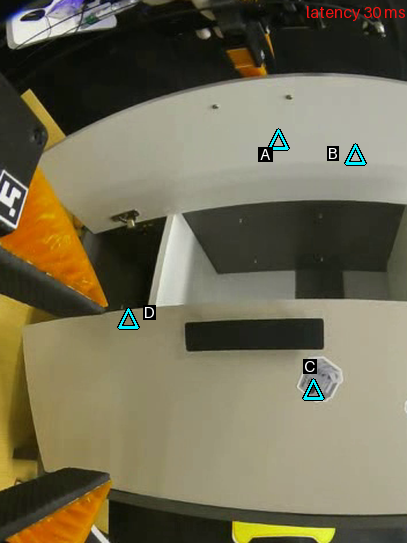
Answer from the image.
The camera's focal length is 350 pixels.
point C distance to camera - 0.34 m
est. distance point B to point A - 0.12 m
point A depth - 0.45 m
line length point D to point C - 0.26 m
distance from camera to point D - 0.41 m
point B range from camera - 0.43 m
